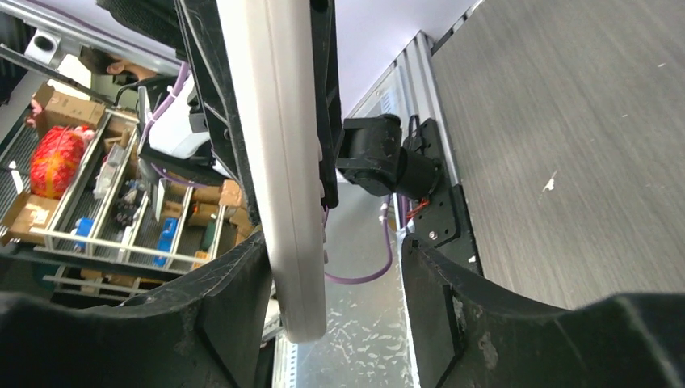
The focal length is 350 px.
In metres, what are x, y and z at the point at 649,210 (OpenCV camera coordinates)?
(0.236, 0.012, 0.267)

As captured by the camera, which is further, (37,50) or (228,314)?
(37,50)

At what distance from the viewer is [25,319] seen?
0.118 feet

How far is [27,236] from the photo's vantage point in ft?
10.623

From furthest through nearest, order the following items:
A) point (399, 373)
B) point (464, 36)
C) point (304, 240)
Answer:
1. point (464, 36)
2. point (399, 373)
3. point (304, 240)

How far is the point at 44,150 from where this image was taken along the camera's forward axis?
3.380 m

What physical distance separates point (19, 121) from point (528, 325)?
4.931 metres

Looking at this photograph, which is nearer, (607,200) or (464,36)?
(607,200)

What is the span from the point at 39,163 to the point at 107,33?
3664 millimetres

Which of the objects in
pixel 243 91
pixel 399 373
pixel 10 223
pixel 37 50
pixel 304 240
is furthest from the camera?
pixel 10 223

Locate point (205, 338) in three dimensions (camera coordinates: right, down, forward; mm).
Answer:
(-29, 30, 73)

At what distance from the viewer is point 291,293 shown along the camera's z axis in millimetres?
114

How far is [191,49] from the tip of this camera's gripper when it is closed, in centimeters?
10.5

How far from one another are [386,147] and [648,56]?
250 millimetres

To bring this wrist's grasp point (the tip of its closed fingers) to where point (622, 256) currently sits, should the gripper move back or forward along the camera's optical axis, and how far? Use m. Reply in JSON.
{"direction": "forward", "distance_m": 0.125}

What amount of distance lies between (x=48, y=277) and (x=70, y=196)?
2.920ft

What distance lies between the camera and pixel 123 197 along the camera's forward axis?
368.8 centimetres

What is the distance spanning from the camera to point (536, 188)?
1.165ft

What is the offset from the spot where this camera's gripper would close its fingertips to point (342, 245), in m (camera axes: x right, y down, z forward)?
(0.000, 0.078, 0.518)

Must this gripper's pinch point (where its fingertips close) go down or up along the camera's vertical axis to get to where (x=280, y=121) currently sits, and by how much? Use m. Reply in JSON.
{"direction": "up", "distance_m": 0.034}

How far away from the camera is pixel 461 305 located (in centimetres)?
7.1

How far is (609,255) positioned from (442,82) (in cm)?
34.9

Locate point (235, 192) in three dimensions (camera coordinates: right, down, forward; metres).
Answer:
(-1.001, -0.023, 3.203)

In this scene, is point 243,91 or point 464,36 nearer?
point 243,91

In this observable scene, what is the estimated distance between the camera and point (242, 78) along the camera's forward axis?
0.075m

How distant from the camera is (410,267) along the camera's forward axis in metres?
0.120

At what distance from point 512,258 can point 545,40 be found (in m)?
0.251
